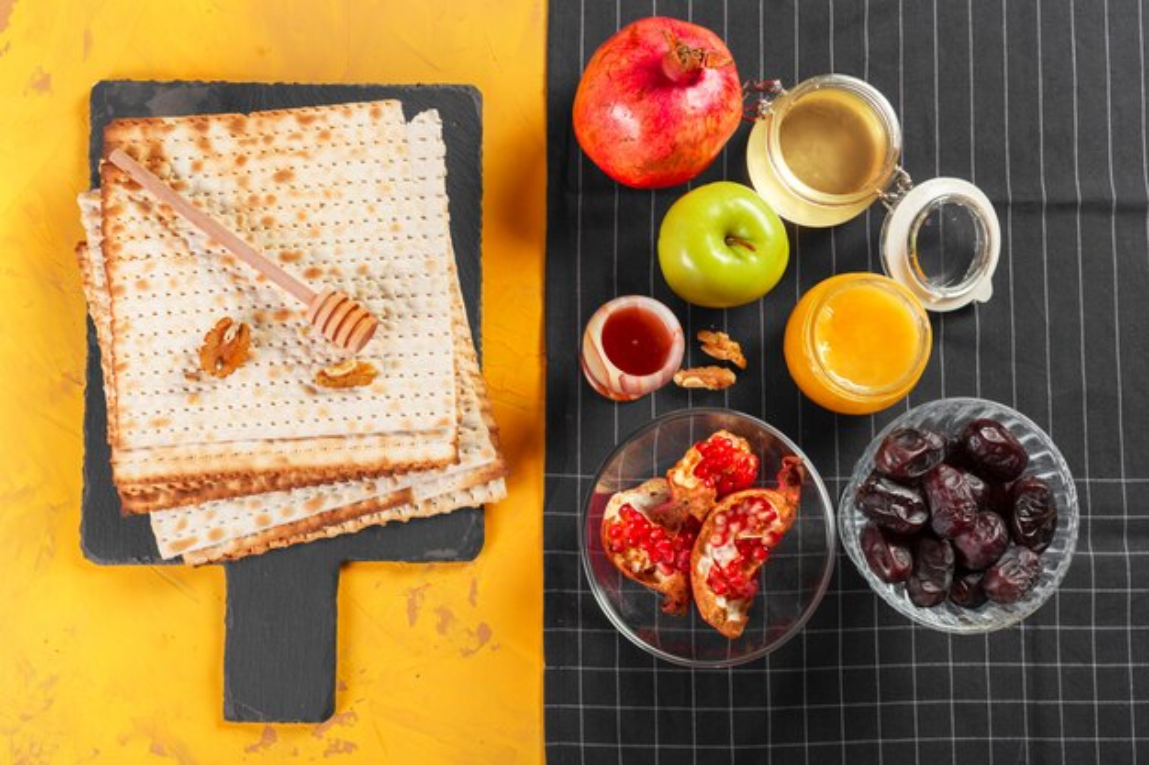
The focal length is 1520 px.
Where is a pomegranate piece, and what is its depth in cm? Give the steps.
Pixel: (742, 547)
Edges: (705, 619), (788, 457)
Apparent span = √((788 - 705)² + (619 - 457)²) = 182 px
Real span ≈ 9.0 cm
Depth = focal length · real span / apparent span = 1520 · 9.0 / 182 = 75.2 cm
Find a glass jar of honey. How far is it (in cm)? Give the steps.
Pixel: (861, 169)
Edges: (762, 99), (992, 283)
Apparent span = √((992 - 762)² + (283 - 99)²) = 295 px
Real span ≈ 15.7 cm
Depth = focal length · real span / apparent span = 1520 · 15.7 / 295 = 80.9 cm
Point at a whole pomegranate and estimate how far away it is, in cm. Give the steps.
Pixel: (658, 103)
Edges: (604, 171), (713, 33)
Apparent span = √((713 - 604)² + (171 - 33)²) = 176 px
Real span ≈ 8.8 cm
Depth = focal length · real span / apparent span = 1520 · 8.8 / 176 = 76.0 cm
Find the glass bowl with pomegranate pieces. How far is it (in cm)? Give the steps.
Pixel: (773, 580)
Edges: (634, 433), (780, 644)
Apparent span = √((780 - 634)² + (644 - 433)²) = 257 px
Real span ≈ 13.5 cm
Depth = focal length · real span / apparent span = 1520 · 13.5 / 257 = 79.8 cm
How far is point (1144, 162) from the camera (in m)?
0.850
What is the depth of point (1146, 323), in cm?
84.5
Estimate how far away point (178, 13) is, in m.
0.850
